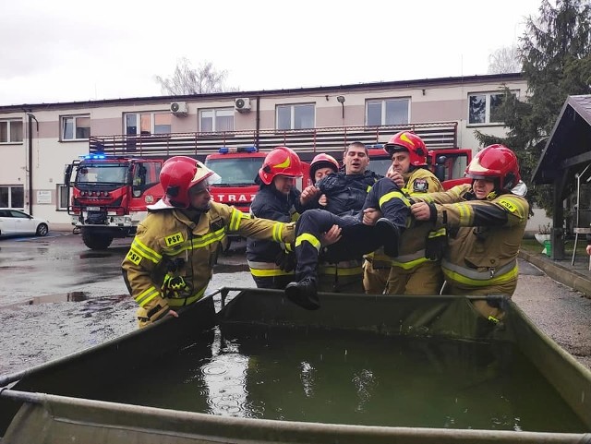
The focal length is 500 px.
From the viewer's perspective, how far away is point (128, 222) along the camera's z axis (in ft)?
47.3

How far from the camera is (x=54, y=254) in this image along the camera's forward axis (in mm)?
14602

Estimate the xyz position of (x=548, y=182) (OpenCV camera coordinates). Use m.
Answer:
(5.77, -0.90, 11.39)

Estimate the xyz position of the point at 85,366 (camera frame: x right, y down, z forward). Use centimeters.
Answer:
(-95, 66, 227)

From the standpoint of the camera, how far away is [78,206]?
14.8 meters

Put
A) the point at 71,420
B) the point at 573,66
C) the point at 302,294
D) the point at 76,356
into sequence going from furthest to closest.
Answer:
1. the point at 573,66
2. the point at 302,294
3. the point at 76,356
4. the point at 71,420

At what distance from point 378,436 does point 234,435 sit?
0.42m

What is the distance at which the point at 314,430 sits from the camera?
1430mm

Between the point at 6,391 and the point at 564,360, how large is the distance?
2.24 m

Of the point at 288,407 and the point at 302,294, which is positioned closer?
the point at 288,407

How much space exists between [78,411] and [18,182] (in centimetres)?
2734

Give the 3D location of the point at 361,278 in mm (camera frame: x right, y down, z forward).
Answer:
(567, 483, 4293)

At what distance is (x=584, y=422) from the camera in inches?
81.8

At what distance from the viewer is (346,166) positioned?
414 cm

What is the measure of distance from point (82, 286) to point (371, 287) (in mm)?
6450

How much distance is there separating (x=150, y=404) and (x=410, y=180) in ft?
8.14

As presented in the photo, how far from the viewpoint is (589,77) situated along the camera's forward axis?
11.0 meters

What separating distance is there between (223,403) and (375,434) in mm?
1257

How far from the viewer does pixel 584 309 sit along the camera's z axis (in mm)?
6734

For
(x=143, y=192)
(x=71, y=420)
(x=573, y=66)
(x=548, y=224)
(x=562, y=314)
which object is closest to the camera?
(x=71, y=420)

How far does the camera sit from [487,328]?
3.28 meters

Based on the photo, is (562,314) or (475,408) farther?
(562,314)

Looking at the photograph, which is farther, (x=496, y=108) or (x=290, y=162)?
(x=496, y=108)
